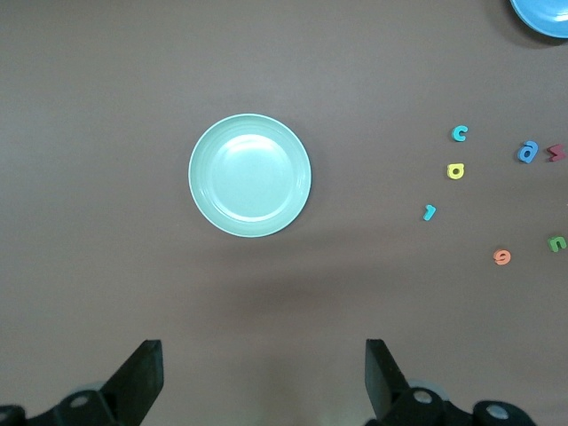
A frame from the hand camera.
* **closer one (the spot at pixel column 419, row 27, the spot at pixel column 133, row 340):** spot at pixel column 419, row 27
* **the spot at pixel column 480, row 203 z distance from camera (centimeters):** 57.5
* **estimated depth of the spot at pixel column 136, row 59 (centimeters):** 54.5
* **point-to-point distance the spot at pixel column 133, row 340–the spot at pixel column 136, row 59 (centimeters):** 48.7
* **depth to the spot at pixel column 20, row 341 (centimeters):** 63.1
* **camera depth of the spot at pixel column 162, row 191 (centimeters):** 58.0
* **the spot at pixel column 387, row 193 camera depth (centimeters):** 57.5
